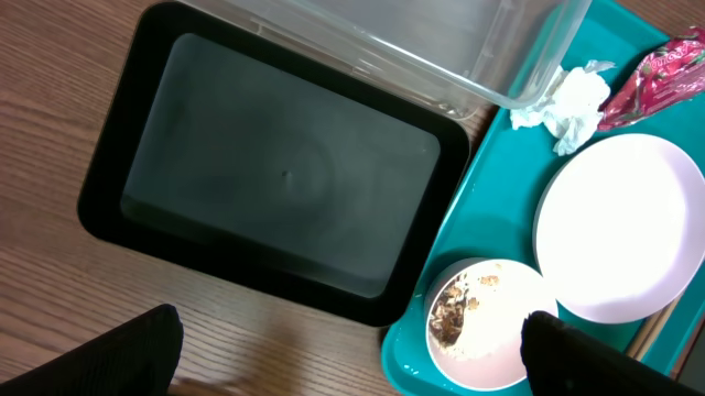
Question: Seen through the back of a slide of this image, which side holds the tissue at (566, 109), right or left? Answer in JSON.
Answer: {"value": "left"}

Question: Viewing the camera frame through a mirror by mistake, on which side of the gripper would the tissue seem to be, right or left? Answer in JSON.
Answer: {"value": "left"}

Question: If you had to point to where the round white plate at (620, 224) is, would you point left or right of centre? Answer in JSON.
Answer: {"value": "right"}

